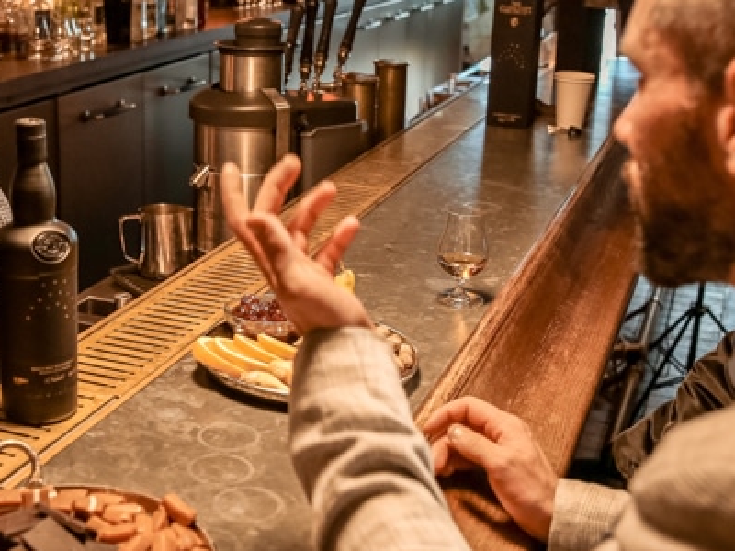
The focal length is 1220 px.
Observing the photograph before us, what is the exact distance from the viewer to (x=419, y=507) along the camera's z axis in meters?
1.06

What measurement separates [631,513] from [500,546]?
582mm

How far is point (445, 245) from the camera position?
2.11 m

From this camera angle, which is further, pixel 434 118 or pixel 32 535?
pixel 434 118

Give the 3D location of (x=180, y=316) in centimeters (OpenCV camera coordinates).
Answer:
(-32, 7, 205)

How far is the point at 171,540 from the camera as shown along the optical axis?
128 centimetres

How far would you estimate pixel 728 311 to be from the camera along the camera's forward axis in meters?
6.07

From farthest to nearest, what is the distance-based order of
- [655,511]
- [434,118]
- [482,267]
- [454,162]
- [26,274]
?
[434,118], [454,162], [482,267], [26,274], [655,511]

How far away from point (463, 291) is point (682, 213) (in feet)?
3.96

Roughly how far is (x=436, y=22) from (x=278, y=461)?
315 inches

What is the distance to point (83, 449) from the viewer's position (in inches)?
60.9

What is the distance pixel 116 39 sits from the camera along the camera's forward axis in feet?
15.9

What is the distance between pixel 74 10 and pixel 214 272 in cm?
277

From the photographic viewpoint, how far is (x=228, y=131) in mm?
2720

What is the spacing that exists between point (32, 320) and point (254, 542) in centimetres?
41

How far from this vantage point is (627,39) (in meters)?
1.08

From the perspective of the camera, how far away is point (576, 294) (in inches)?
95.1

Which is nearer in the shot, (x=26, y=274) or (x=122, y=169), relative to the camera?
(x=26, y=274)

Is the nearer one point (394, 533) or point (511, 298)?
point (394, 533)

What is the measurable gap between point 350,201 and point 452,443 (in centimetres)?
136

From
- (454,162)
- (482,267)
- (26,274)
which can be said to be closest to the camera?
(26,274)

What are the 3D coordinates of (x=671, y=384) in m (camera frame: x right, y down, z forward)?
(1.20, 0.43, 4.92)

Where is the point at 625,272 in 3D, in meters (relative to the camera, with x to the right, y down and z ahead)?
(0.54, -0.01, 2.61)
